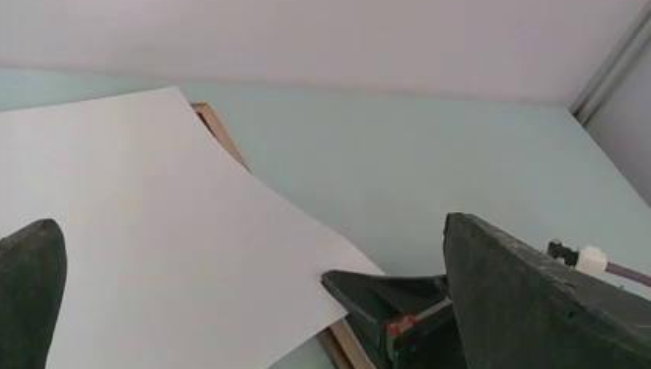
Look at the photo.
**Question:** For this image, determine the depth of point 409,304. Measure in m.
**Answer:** 0.472 m.

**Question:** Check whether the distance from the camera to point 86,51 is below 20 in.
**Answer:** No.

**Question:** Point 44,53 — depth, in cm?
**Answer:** 71.4 cm.

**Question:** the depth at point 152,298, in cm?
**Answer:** 57.5 cm.

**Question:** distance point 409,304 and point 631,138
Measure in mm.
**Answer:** 678 mm.

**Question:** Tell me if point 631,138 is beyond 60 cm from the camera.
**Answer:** Yes.

